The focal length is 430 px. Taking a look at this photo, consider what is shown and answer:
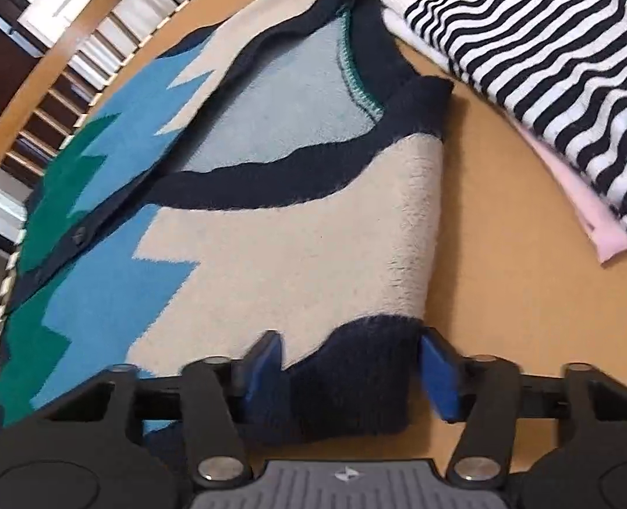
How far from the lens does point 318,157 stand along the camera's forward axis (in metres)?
0.232

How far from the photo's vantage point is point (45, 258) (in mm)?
430

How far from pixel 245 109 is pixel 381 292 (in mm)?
216

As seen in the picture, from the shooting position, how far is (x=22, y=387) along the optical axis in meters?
0.350

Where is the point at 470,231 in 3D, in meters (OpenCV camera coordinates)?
(0.065, -0.010, 0.172)

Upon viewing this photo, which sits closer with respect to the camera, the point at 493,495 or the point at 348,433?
the point at 493,495

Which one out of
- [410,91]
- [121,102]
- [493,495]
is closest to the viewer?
[493,495]

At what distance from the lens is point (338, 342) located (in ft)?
0.516

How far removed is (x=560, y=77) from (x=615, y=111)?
3.6 centimetres

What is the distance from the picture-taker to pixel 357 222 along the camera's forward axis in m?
0.188

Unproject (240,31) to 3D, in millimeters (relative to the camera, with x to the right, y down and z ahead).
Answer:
(-76, -221, 387)

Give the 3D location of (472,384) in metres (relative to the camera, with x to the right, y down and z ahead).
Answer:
(0.035, 0.029, 0.089)

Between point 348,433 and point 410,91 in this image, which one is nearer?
point 348,433

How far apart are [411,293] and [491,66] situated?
0.111 m

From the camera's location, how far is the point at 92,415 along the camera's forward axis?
3.01 inches

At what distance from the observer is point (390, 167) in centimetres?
18.5

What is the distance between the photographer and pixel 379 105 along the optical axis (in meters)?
0.225

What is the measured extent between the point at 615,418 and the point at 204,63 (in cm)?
44.0

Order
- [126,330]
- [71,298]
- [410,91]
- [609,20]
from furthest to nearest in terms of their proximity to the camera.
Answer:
[71,298] > [126,330] > [410,91] > [609,20]

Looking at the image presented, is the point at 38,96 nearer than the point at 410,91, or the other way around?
the point at 410,91

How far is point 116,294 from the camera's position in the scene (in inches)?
12.25

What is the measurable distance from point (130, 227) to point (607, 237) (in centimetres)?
33.3

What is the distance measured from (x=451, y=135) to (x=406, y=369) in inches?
4.64
